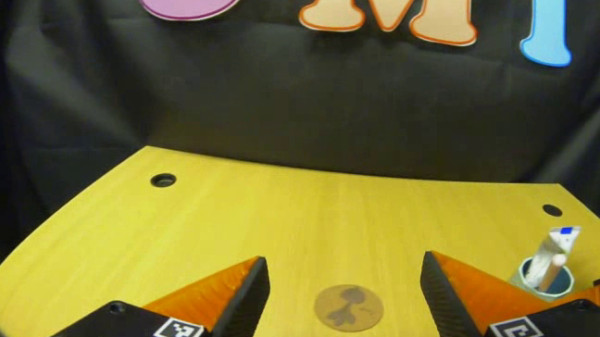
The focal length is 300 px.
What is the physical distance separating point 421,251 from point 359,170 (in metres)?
0.28

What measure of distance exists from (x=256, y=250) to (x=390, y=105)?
400 mm

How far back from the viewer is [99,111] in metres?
0.58

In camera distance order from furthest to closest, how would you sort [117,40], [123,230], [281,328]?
[117,40] → [123,230] → [281,328]

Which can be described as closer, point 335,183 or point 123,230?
point 123,230

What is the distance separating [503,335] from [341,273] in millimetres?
349

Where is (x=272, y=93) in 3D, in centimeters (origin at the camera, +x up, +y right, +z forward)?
(16.5, -5.6, 56.1)

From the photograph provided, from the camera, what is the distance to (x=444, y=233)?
1.594ft

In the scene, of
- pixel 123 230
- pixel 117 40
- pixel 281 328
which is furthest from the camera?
pixel 117 40

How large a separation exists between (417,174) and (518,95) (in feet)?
1.07

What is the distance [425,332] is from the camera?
0.942ft

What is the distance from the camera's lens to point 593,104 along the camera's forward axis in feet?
1.64

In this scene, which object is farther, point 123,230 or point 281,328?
point 123,230

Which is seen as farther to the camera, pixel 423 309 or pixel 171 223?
pixel 171 223

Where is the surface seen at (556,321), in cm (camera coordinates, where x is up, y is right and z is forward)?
(-6.3, 7.8, 5.7)

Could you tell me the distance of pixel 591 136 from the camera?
0.55 metres

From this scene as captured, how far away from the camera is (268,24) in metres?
0.47

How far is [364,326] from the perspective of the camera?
0.30 meters

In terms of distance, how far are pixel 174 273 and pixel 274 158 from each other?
1.230 ft

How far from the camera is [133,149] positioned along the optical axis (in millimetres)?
654

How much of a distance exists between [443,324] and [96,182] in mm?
641

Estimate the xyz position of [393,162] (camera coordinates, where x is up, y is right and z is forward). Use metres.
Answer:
(0.013, 0.212, 0.648)

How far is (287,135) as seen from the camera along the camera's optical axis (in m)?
0.62
